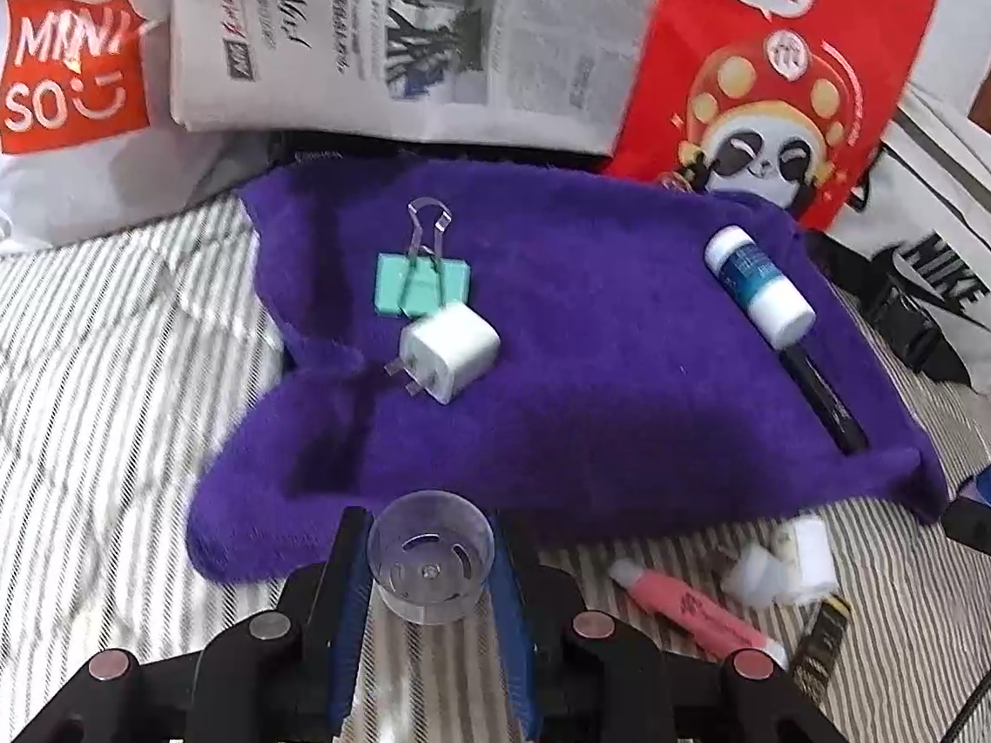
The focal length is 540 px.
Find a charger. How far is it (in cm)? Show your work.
Position in the image: (448, 347)
Edge pixels: (412, 377), (482, 319)
Apparent size = sqrt((482 - 412)**2 + (377 - 319)**2) = 91 px
Actual size ~ 3.8 cm
Distance from the camera = focal length * actual size / apparent size = 540 * 3.8 / 91 = 22.5 cm
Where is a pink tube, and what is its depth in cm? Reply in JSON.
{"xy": [715, 630], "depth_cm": 16.6}
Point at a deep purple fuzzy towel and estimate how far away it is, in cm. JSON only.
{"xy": [633, 406], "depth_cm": 23.4}
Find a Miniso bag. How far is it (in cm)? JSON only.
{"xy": [47, 138], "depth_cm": 18.9}
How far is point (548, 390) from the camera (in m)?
0.233
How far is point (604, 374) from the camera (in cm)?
24.3
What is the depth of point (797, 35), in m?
0.227
